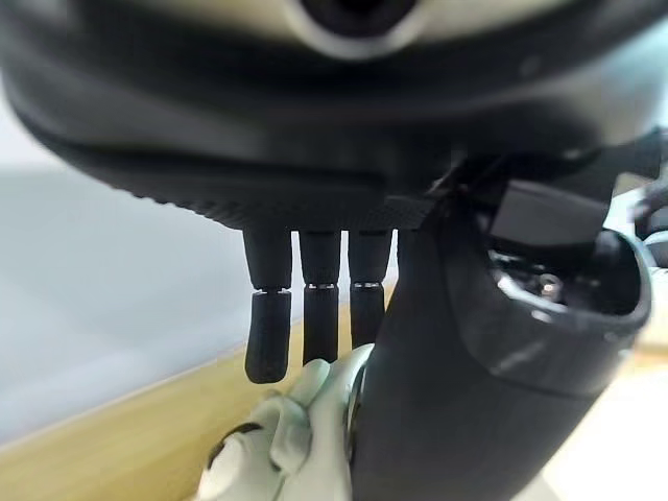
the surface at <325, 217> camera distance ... 80 mm
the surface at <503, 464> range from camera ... 64 mm
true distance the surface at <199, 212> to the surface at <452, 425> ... 72 mm
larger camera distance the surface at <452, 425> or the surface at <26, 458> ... The surface at <26, 458>
